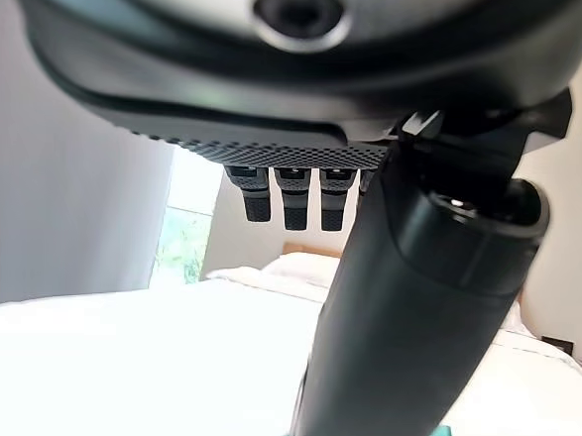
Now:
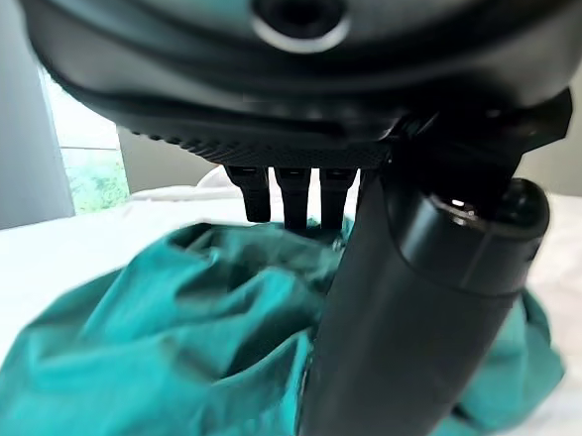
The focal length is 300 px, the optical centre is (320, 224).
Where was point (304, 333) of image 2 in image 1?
out of view
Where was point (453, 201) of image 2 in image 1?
on the gripper
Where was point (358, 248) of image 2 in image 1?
on the gripper
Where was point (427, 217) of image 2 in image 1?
moved
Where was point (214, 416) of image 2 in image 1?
out of view
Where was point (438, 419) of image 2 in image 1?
on the gripper
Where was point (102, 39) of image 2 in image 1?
on the gripper
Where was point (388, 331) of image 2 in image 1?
on the gripper
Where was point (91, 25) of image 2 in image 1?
on the gripper
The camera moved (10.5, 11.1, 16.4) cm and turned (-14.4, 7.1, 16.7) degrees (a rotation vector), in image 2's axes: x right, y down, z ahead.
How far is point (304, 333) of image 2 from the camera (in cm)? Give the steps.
Same point in image 1: out of view, so can't triangulate
Estimated depth ≈ 10.9 cm
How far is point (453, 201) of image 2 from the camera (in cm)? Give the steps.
Same point in image 1: it moves with the camera, so can't triangulate
Estimated depth ≈ 5.4 cm
